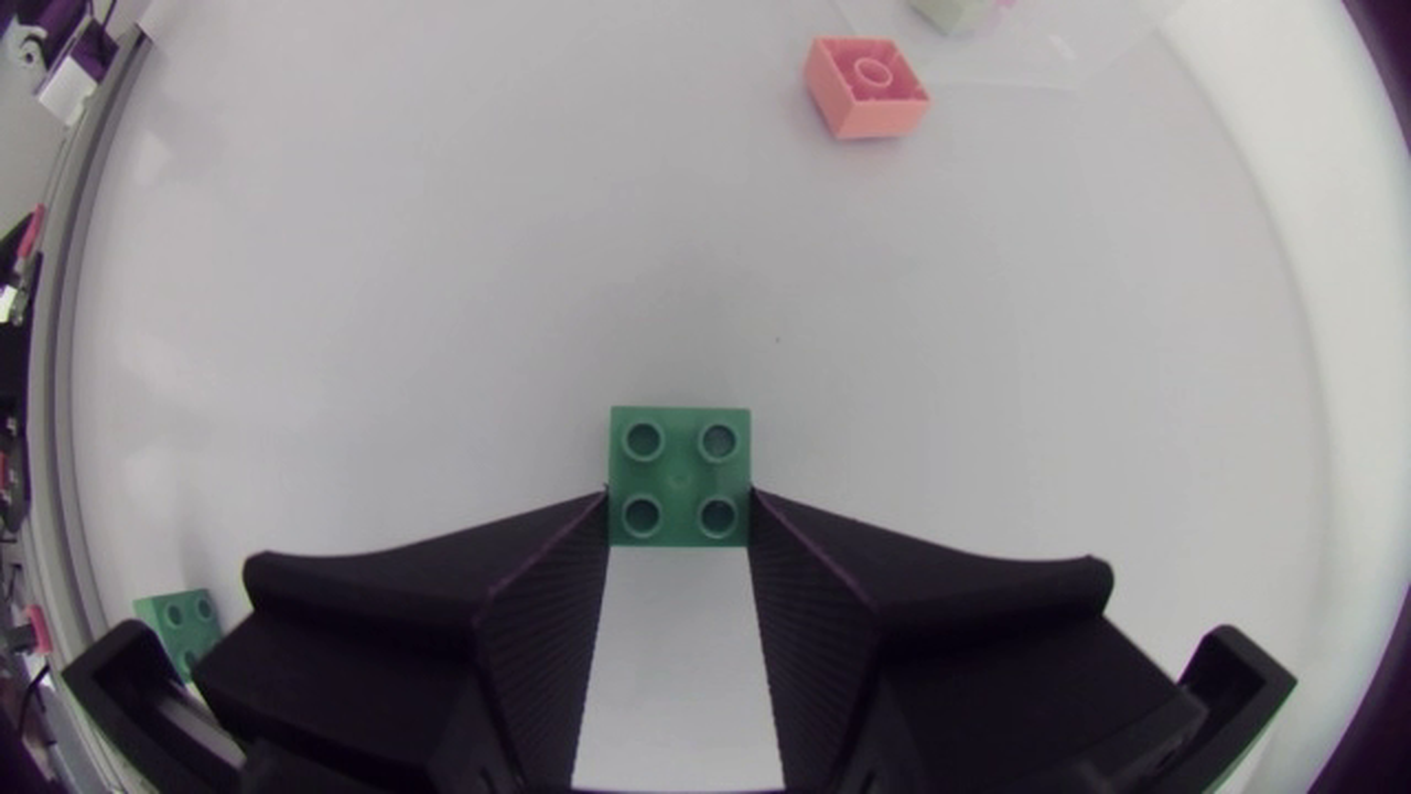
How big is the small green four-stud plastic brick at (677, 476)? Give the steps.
Actual span ≈ 3.0 cm
Edge pixels: (609, 476), (750, 476)
Span in the image = 750 - 609 = 141 px
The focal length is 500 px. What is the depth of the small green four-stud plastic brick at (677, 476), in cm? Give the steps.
Depth = focal length * actual span / span in the image = 500 * 3.0 / 141 = 10.6 cm
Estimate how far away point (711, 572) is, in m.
0.123
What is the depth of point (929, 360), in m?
0.137
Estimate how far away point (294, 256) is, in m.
0.134
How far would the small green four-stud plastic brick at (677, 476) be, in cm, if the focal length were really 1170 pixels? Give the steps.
Depth = focal length * actual span / span in the image = 1170 * 3.0 / 141 = 24.9 cm
